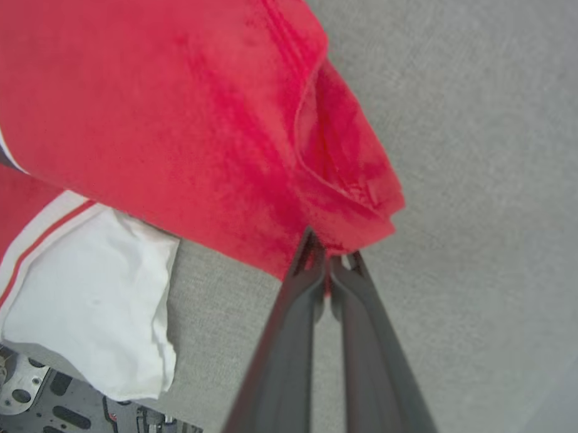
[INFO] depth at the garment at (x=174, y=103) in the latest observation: 171 mm
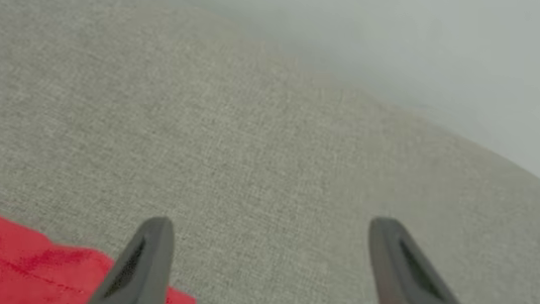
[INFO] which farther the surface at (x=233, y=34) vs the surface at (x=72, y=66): the surface at (x=233, y=34)
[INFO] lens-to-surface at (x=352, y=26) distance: 493 mm
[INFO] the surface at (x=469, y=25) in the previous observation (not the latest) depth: 172 mm
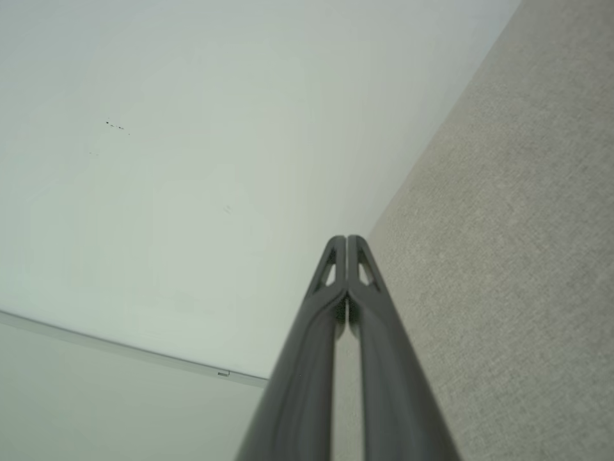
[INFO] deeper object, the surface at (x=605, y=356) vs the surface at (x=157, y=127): the surface at (x=157, y=127)
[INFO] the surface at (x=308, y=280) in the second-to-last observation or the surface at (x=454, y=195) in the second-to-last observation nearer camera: the surface at (x=308, y=280) in the second-to-last observation
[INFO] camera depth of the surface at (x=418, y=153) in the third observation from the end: 184 mm
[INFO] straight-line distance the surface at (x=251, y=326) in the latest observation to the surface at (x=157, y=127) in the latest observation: 598 mm
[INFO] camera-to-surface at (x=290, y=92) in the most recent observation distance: 567 mm
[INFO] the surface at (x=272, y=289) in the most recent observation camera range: 858 mm
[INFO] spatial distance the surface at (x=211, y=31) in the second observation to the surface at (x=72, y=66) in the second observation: 100 mm
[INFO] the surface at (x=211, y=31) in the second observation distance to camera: 330 mm
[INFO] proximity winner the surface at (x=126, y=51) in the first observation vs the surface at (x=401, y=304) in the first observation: the surface at (x=126, y=51) in the first observation
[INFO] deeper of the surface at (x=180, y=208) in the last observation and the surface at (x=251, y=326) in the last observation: the surface at (x=251, y=326) in the last observation
